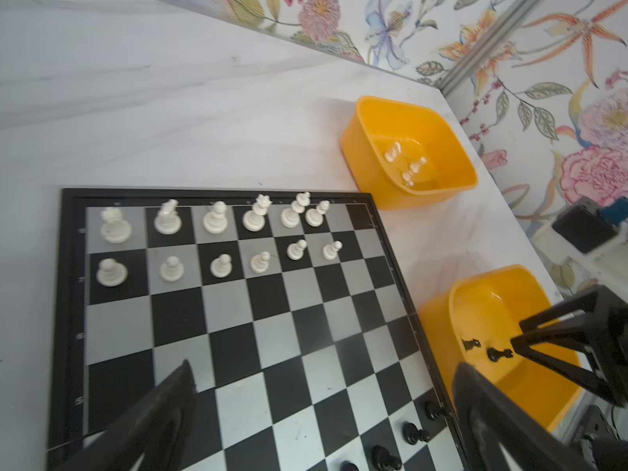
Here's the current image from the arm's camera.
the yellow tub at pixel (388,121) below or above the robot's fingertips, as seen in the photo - above
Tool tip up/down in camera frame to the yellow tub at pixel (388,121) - up
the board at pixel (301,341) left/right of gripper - left
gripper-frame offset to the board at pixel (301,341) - left 1.9 cm, down 10.4 cm, forward 10.9 cm
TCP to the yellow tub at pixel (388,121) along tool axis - 42.8 cm
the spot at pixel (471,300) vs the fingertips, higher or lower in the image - higher
